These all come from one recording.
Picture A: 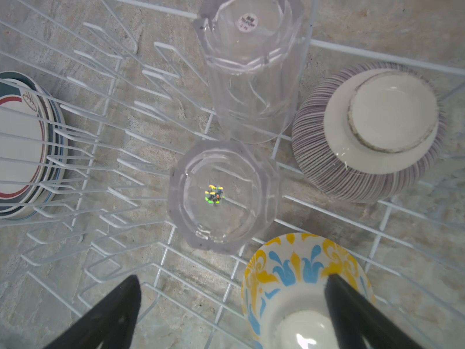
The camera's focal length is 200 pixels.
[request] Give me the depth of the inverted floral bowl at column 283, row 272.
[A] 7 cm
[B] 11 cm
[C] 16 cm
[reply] C
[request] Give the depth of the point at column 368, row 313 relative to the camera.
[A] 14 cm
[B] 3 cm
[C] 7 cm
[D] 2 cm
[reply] C
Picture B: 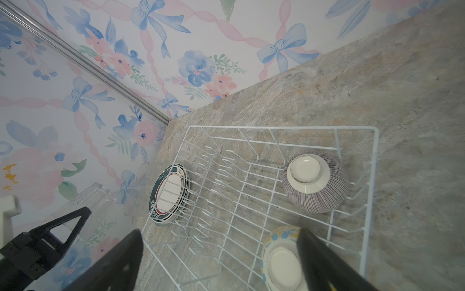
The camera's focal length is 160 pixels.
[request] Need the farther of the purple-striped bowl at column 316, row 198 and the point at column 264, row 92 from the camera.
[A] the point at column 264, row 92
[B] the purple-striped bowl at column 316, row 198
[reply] A
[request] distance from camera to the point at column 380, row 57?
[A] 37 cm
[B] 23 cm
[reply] A
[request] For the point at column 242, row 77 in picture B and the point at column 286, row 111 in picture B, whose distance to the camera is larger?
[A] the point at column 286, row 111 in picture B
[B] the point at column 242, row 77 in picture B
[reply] B
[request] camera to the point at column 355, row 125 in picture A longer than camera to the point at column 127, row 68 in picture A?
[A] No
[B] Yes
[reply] A
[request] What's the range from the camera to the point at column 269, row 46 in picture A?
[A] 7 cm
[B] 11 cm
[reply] B
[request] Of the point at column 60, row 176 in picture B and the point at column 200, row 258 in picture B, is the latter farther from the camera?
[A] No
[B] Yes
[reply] A
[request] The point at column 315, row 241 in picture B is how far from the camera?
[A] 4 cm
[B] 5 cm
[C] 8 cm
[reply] C
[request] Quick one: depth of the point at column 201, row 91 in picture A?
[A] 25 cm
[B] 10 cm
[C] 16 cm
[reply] A
